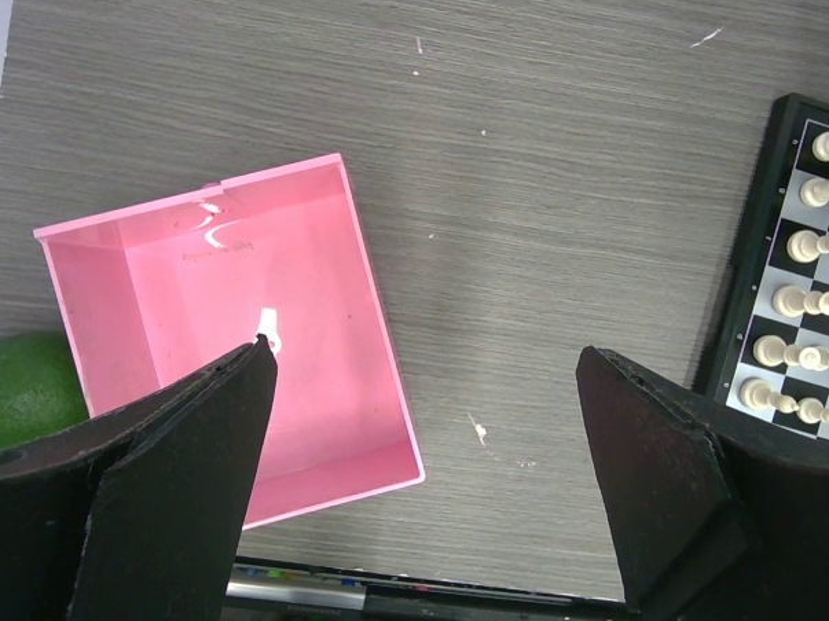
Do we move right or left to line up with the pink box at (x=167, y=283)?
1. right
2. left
2. left
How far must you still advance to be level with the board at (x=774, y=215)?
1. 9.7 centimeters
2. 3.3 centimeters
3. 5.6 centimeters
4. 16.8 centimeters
4. 16.8 centimeters
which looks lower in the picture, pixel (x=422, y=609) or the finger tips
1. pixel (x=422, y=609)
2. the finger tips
1. pixel (x=422, y=609)
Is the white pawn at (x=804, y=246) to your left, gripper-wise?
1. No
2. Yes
1. No
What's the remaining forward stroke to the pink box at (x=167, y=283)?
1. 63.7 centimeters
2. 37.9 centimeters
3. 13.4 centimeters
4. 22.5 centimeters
3. 13.4 centimeters
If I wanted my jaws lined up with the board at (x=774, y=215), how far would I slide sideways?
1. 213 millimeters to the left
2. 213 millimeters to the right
2. 213 millimeters to the right
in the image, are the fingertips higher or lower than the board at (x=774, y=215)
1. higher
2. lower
2. lower
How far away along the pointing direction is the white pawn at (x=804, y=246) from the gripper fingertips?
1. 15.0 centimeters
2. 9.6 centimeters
1. 15.0 centimeters
